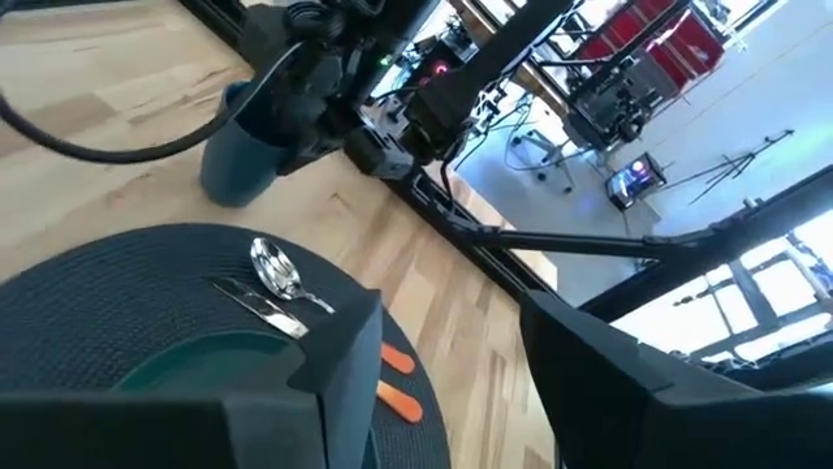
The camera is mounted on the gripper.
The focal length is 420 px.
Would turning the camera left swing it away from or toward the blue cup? Toward.
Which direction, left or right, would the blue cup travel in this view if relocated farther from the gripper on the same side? Left.
